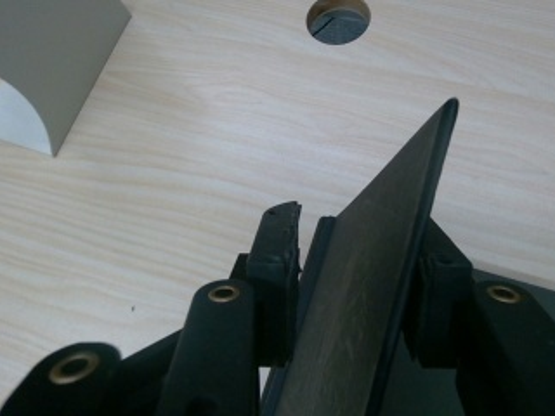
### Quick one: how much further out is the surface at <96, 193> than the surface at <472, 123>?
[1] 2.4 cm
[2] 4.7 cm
2

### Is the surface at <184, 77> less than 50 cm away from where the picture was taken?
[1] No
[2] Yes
2

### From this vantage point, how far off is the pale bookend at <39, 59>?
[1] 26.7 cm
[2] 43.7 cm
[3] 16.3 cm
1

